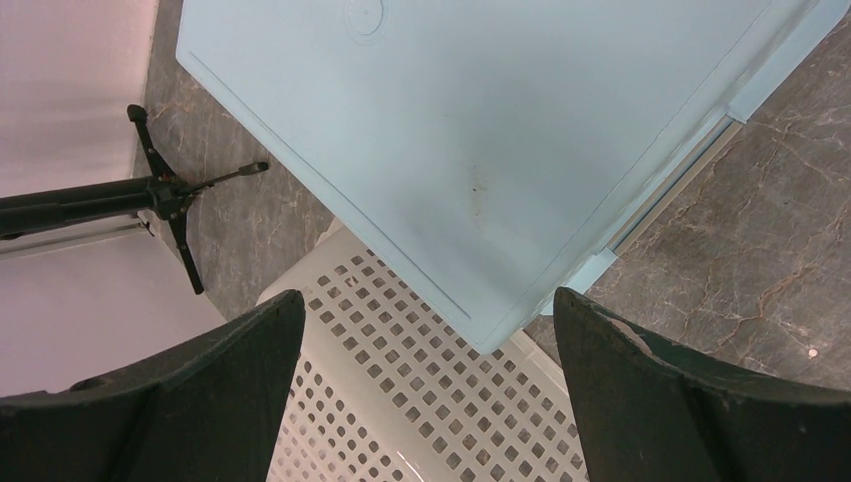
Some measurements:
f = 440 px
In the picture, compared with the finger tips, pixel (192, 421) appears lower.
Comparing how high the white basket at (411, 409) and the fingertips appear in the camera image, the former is lower.
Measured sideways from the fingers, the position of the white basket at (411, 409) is 0.009 m left.
